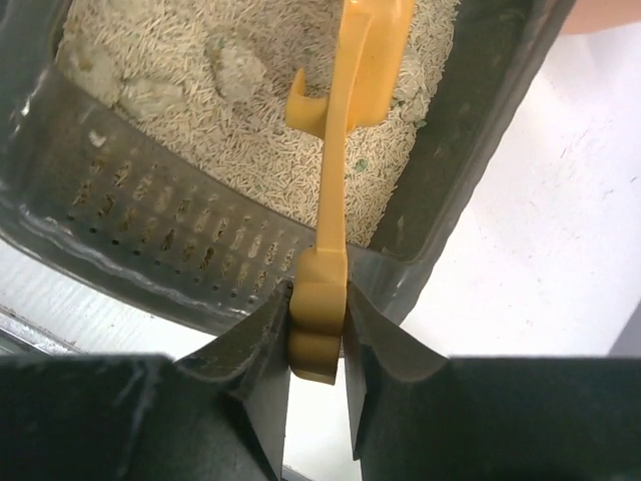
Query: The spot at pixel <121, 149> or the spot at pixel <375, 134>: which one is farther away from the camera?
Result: The spot at pixel <375, 134> is further.
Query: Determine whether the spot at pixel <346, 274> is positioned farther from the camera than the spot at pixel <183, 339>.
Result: no
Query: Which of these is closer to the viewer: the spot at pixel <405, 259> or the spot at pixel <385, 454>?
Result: The spot at pixel <385, 454> sits closer.
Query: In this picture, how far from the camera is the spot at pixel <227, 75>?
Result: 21.4 cm from the camera.
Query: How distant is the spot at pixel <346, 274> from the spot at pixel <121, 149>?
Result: 11.9 cm
